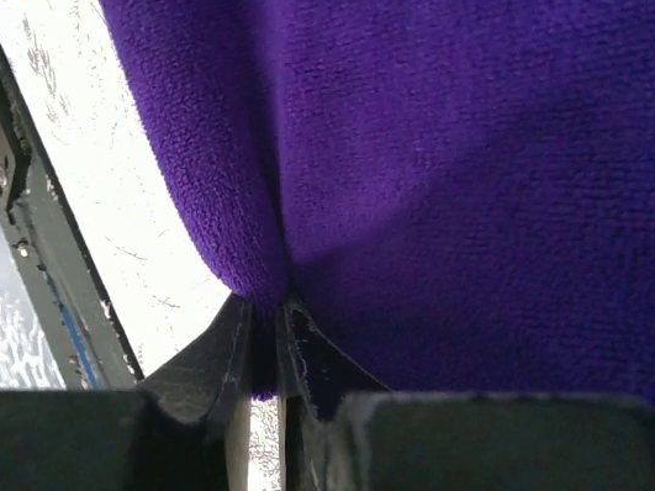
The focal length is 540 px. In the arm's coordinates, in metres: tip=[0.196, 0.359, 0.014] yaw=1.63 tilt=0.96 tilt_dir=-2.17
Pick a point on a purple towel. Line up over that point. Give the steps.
Purple towel: at (465, 114)
Going straight down, the gripper lands at: (265, 294)
Offset right in the picture: about 0.053 m
Offset up in the picture: about 0.055 m
Picture right, in the arm's axes = (cos(yaw), sin(yaw)) = (cos(1.63), sin(1.63)) = (-0.059, 0.998)
Picture up, in the arm's axes = (-sin(yaw), cos(yaw)) = (-0.998, -0.059)
Move = offset right * picture right + offset up * picture up = 0.053 * (-0.059, 0.998) + 0.055 * (-0.998, -0.059) = (-0.058, 0.050) m
Target = tip + move = (0.196, 0.359) + (-0.058, 0.050) = (0.138, 0.409) m
Distance to move = sqrt((-0.058)^2 + 0.050^2) = 0.077 m
Lined up before moving (within 0.02 m)? 0.077 >= 0.02, so no
